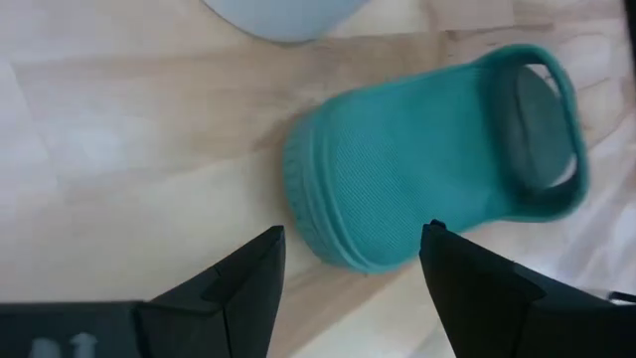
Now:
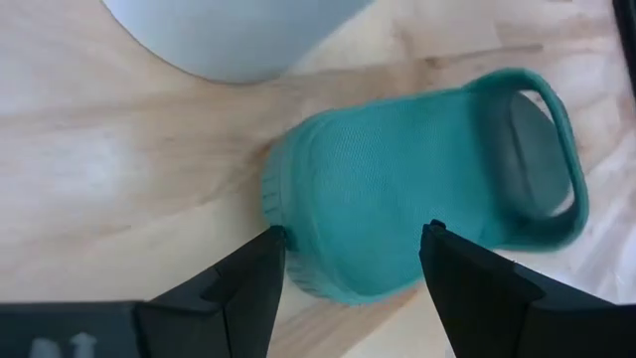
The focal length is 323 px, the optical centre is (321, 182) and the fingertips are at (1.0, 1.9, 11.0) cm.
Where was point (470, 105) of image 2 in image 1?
[479, 80]
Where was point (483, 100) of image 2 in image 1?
[492, 75]
